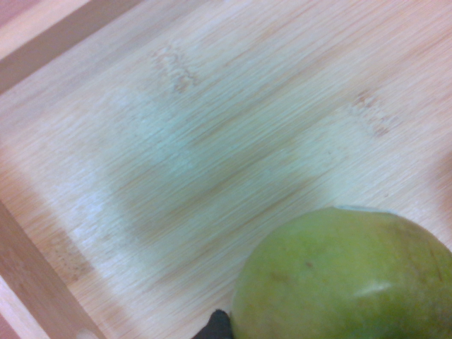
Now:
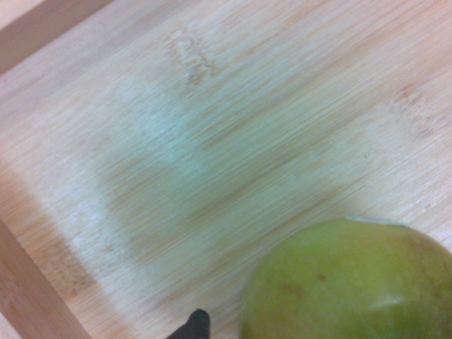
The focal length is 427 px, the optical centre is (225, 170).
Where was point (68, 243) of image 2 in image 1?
[69, 233]
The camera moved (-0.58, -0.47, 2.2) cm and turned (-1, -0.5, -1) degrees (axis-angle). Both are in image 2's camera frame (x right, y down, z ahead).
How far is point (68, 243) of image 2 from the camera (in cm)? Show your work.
Same point in image 1: (69, 233)
Lens distortion: small
Without the rotation = (69, 233) rotated by (1, 0.5, 1) degrees = (73, 223)
Parallax in y = 223 - 243 = -20 px
Pixels from centre = 223 - 170 = 53 px
Depth = (focal length * move down - pixels from centre * move ahead) / parallax = (427 * (-0.47) - 53 * 2.2) / (-20) = (-200.69 - 116.6) / (-20) = -317.29 / (-20) = 15.9 cm
